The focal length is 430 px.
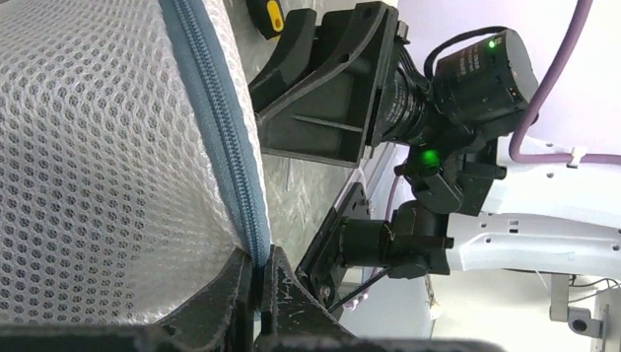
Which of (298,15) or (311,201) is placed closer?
(298,15)

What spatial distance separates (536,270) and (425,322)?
0.549m

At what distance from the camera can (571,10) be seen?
583 mm

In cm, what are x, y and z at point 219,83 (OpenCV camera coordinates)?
(-2.3, -2.3, 10.6)

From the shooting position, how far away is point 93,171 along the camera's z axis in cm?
12.5

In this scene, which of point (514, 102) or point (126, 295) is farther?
point (514, 102)

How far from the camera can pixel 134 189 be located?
0.129m

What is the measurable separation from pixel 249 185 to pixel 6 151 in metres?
0.074

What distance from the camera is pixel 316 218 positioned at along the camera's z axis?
0.533 metres

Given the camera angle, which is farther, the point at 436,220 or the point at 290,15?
the point at 436,220

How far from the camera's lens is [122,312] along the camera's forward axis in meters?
0.141

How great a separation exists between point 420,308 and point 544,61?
551mm

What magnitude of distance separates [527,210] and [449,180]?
3.03 inches

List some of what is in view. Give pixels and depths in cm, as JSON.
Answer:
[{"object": "grey-blue zipper", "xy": [220, 111], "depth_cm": 10.8}]

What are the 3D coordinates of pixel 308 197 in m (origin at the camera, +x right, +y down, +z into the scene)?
(-0.004, 0.027, 0.515)

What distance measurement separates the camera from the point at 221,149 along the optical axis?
11.4cm

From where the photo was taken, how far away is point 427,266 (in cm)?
49.1

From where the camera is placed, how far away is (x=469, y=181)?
1.209ft
